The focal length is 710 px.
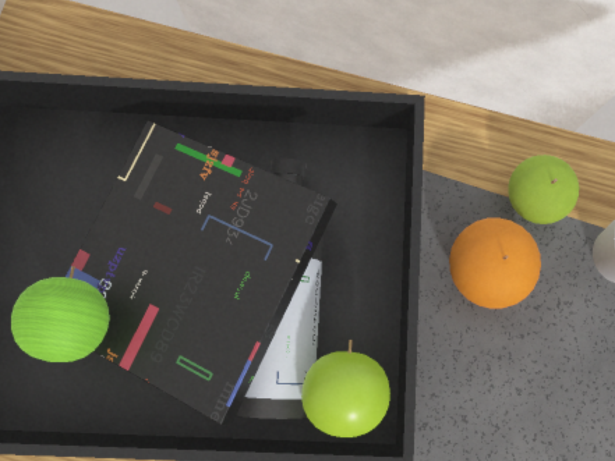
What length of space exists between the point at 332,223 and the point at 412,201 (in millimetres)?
98

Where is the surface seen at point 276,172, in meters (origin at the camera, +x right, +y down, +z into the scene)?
(-0.025, -0.050, 0.613)

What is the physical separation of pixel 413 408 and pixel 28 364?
334mm

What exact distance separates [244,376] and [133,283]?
123mm

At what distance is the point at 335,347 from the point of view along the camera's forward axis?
0.63 meters

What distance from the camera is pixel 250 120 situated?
26.34 inches

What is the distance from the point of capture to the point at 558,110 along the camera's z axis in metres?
1.18

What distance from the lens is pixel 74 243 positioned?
0.66 meters

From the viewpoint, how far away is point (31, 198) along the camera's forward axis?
66.7 cm

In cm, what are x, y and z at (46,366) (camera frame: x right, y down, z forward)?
(-22.2, 11.7, 64.3)

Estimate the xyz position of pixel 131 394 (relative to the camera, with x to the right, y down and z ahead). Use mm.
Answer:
(-149, 141, 636)

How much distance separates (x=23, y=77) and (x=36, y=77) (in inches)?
0.44

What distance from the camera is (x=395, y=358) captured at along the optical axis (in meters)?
0.63

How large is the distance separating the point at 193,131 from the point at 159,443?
27.4 cm

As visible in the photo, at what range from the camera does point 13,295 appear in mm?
654

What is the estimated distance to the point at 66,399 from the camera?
0.64 meters

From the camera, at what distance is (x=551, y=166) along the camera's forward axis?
597 millimetres
